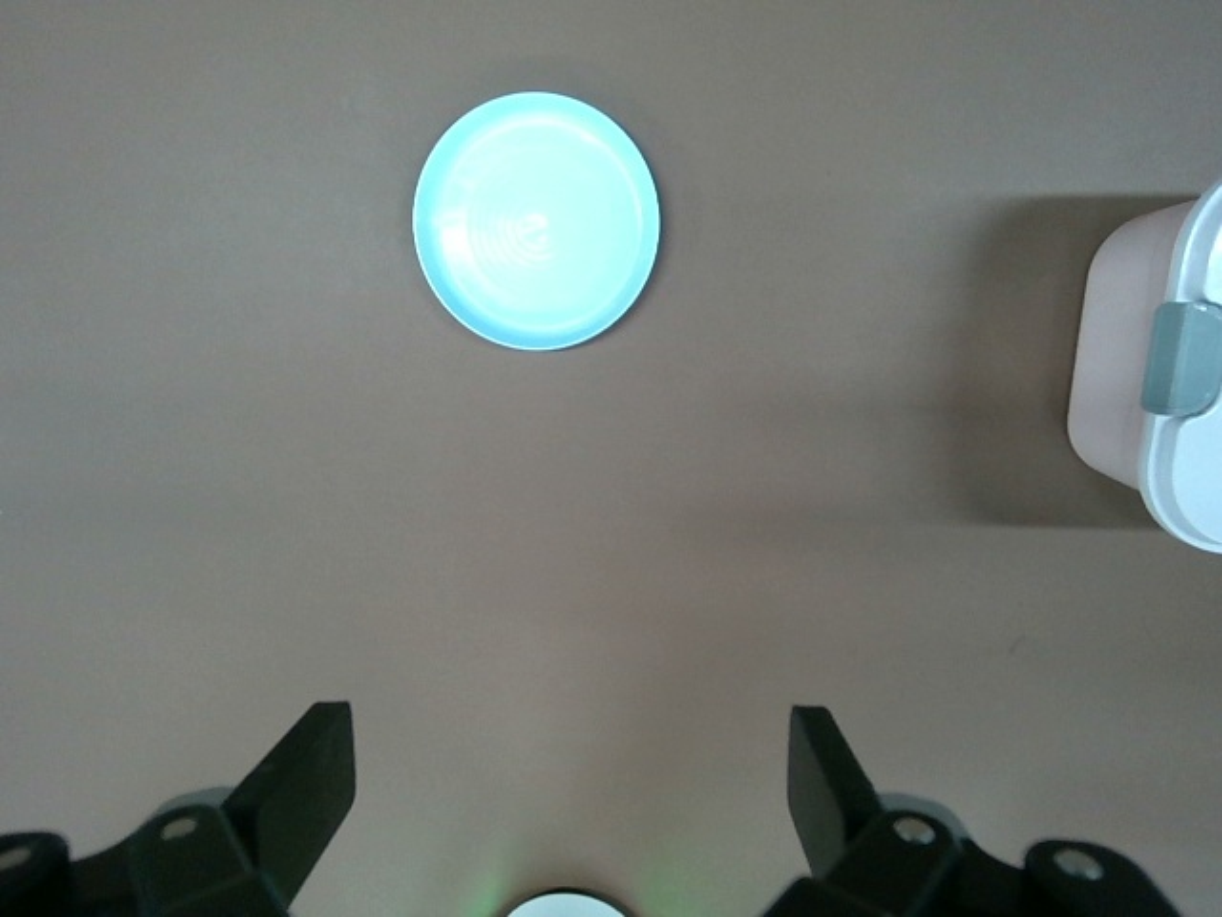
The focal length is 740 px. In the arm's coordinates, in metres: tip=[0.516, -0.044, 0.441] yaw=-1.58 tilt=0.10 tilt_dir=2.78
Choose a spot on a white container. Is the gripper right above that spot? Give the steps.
White container: at (1148, 371)
Where the gripper would land: (623, 445)
Offset right in the picture ≈ 0.318 m
Offset up in the picture ≈ 0.062 m
Picture right, in the arm's axes = (cos(yaw), sin(yaw)) = (cos(-1.58), sin(-1.58)) = (-0.009, -1.000)
Picture up, in the arm's axes = (-sin(yaw), cos(yaw)) = (1.000, -0.009)
Move = offset right * picture right + offset up * picture up = 0.318 * (-0.009, -1.000) + 0.062 * (1.000, -0.009) = (0.059, -0.319) m
Target = tip + move = (0.516, -0.044) + (0.059, -0.319) = (0.575, -0.363) m
Length of the move = sqrt(0.059^2 + (-0.319)^2) = 0.324 m
Lined up (within 0.02 m)? 0.324 >= 0.02, so no
